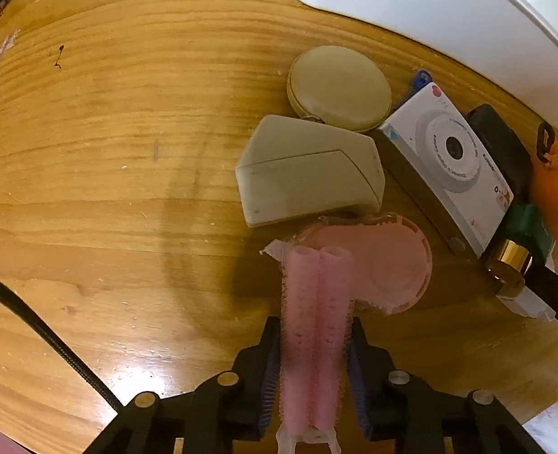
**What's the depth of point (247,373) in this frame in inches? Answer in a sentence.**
The camera sees point (247,373) at a depth of 3.1 inches.

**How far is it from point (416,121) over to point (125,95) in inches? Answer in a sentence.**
Taking depth into account, point (416,121) and point (125,95) are 5.9 inches apart.

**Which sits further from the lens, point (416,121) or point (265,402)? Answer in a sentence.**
Of point (265,402) and point (416,121), the more distant from the viewpoint is point (416,121).

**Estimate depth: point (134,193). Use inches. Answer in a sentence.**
The depth of point (134,193) is 4.7 inches.

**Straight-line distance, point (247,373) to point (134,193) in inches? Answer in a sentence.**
The distance of point (247,373) from point (134,193) is about 3.7 inches.

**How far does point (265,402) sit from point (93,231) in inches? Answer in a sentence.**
Between point (93,231) and point (265,402), the distance is 4.4 inches.

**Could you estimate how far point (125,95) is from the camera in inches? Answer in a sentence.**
The z-distance from the camera to point (125,95) is 4.8 inches.

